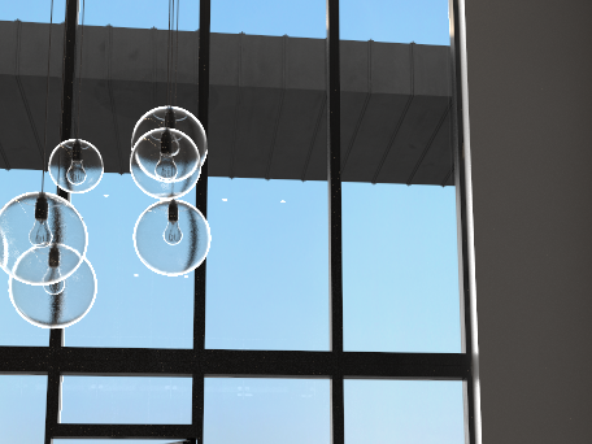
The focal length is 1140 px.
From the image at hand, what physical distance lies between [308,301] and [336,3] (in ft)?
6.76

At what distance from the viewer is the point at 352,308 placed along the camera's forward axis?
7.24 metres

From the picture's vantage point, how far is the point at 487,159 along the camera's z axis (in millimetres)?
7362

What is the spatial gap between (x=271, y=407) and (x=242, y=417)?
0.20 m

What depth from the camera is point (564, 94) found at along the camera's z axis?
7.56 meters

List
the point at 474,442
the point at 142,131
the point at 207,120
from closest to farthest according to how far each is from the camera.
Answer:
the point at 142,131 < the point at 474,442 < the point at 207,120

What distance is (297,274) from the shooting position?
727 centimetres

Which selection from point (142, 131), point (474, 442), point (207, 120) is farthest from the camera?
point (207, 120)

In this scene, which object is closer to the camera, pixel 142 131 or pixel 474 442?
pixel 142 131

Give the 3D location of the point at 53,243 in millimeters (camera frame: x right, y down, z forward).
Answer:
(-600, 57, 2867)

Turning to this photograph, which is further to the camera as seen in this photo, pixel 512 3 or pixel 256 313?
pixel 512 3

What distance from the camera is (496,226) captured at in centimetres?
722

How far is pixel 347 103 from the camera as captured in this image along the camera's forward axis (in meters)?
7.69

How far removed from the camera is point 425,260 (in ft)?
24.2

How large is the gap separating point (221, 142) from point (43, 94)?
1.17 m

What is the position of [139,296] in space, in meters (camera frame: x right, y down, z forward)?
(-0.97, 0.47, 7.13)

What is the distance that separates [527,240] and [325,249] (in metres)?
1.30

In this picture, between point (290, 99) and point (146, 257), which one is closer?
point (146, 257)

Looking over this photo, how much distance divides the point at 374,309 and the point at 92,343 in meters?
1.77

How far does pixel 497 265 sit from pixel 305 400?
1.48 meters

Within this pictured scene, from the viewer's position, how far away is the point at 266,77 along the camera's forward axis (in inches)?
303

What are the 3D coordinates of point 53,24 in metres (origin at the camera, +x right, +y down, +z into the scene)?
(-1.57, -1.28, 7.66)

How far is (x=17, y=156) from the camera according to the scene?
24.1 feet
